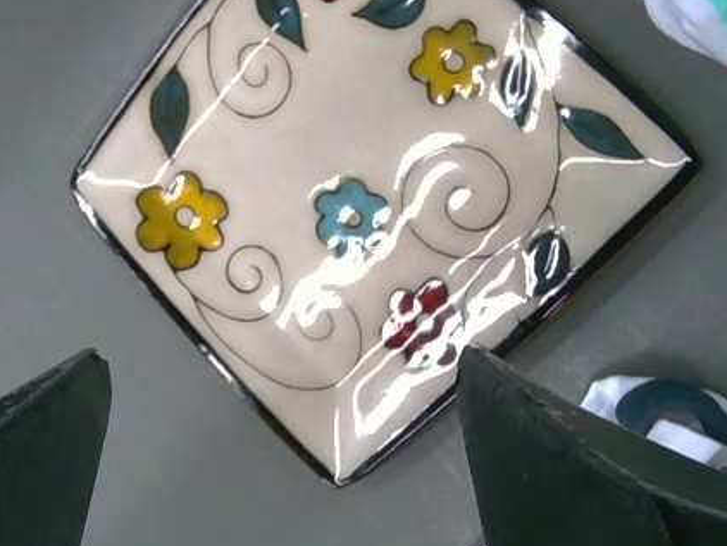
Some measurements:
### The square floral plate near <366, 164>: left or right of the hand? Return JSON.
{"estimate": "right"}

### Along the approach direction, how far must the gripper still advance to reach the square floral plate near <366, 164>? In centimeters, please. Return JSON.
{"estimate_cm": 15.2}

